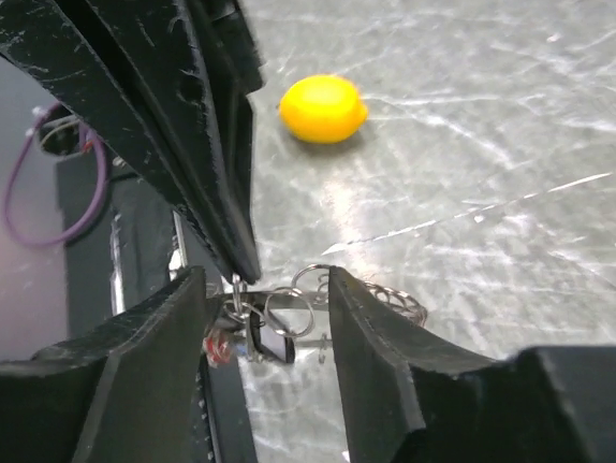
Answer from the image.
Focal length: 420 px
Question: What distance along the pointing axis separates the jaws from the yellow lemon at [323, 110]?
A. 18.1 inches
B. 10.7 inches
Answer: B. 10.7 inches

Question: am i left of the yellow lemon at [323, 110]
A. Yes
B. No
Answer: A. Yes

